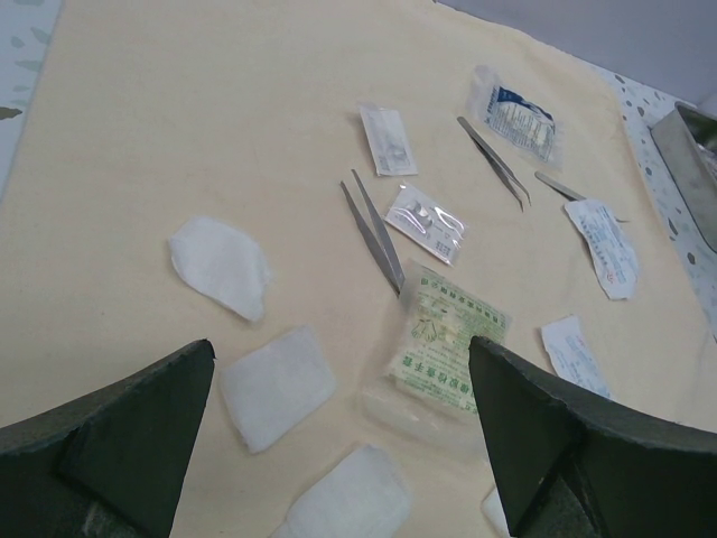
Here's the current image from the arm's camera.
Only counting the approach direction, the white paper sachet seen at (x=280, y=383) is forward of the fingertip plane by 4 centimeters.
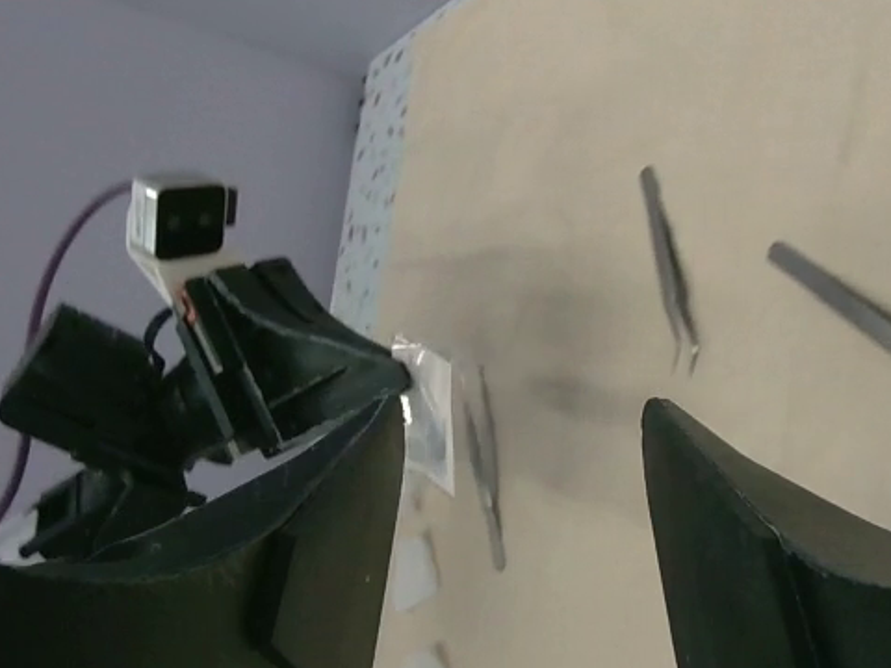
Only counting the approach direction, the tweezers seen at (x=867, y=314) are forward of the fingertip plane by 9 centimeters.
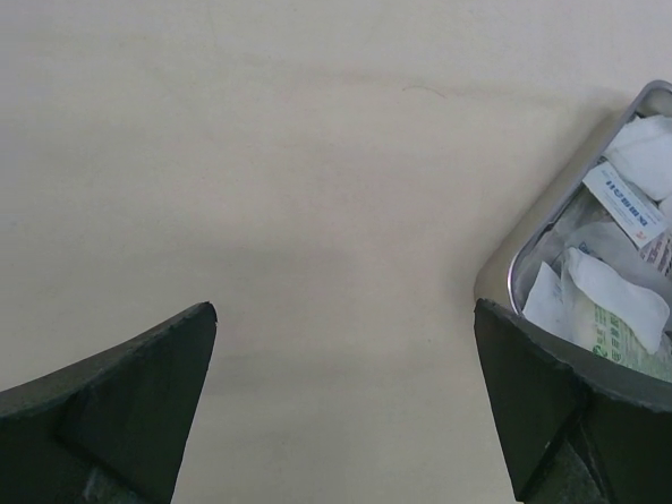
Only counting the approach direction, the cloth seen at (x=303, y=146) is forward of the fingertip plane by 13 centimeters.
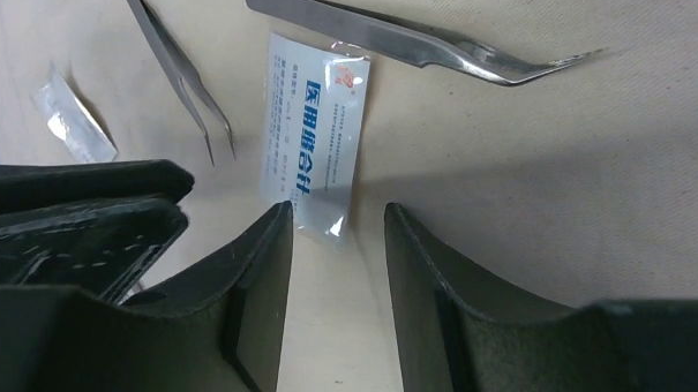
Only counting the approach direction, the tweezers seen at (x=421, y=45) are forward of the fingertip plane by 2 centimeters.
